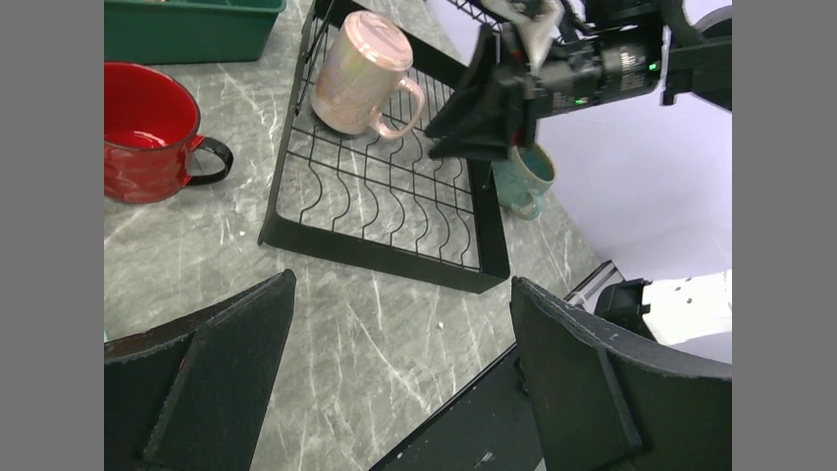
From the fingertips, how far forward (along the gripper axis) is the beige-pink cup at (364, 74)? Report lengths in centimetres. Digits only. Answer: 33
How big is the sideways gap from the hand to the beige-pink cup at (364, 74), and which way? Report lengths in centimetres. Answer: left 6
